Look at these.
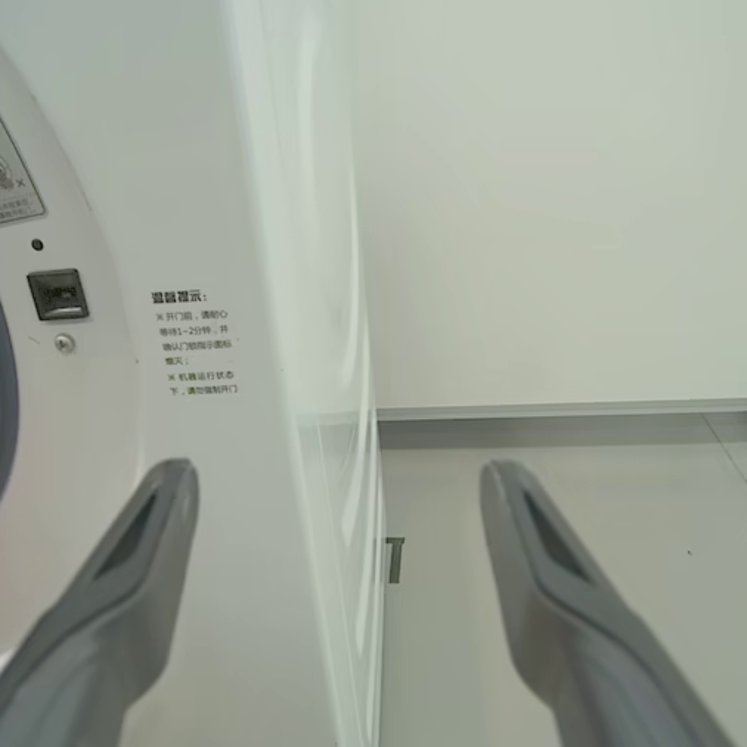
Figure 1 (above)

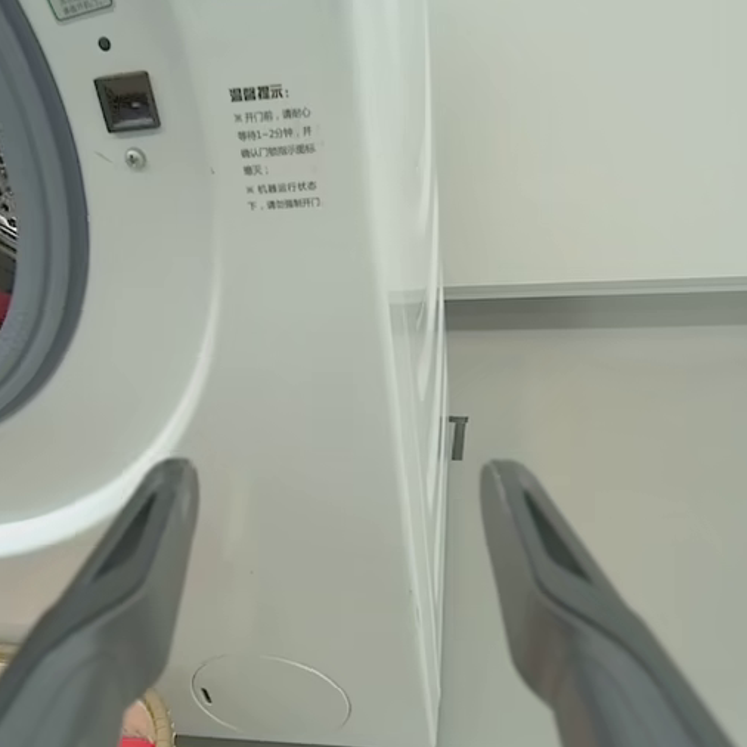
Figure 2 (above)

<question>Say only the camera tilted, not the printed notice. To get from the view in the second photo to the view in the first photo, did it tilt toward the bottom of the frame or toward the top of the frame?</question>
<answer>Toward the top of the frame.</answer>
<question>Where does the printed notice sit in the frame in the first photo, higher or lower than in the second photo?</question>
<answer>Lower.</answer>
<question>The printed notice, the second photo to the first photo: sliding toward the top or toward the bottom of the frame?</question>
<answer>Toward the bottom.</answer>
